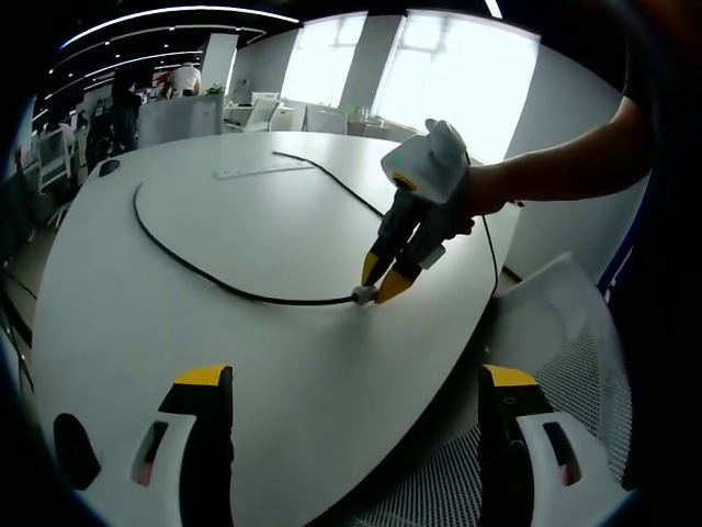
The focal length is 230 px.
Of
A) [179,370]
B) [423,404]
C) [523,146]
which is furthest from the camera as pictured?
[523,146]

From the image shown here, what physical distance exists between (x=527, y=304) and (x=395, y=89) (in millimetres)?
3195

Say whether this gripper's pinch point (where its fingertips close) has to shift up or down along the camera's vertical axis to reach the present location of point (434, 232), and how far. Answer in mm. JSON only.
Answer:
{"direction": "up", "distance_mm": 93}

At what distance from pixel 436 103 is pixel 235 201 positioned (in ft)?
9.055

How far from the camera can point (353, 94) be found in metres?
2.807

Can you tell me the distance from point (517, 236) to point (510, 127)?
45.40 inches

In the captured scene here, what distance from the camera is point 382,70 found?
235.2 cm

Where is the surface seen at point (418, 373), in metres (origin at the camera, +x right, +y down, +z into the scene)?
(0.067, 0.113, 0.221)

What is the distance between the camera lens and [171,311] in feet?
0.618

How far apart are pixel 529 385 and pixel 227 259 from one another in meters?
0.321

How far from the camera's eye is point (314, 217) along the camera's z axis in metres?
0.408

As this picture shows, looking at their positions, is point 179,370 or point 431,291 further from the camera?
point 431,291

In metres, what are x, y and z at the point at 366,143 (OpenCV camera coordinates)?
(0.073, -0.774, 1.314)

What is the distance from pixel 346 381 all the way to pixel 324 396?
0.027 meters

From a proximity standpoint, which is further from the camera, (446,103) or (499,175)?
(446,103)

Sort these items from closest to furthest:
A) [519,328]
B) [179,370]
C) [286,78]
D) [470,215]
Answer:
[179,370] < [470,215] < [519,328] < [286,78]

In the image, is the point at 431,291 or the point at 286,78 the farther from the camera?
the point at 286,78

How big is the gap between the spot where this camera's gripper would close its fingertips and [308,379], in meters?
0.096

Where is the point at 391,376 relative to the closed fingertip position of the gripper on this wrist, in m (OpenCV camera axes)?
(0.032, 0.051, 0.096)

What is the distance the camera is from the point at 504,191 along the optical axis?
0.215 m

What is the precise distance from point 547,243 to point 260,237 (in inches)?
98.94

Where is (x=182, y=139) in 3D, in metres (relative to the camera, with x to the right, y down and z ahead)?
(-0.761, -0.558, 0.696)

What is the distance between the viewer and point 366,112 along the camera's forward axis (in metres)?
2.757

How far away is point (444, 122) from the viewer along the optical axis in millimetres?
157

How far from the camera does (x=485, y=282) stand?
0.396 m

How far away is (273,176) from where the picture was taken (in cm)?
52.2

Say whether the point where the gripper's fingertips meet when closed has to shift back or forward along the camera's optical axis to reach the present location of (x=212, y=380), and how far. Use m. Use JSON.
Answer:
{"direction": "back", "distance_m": 0.039}
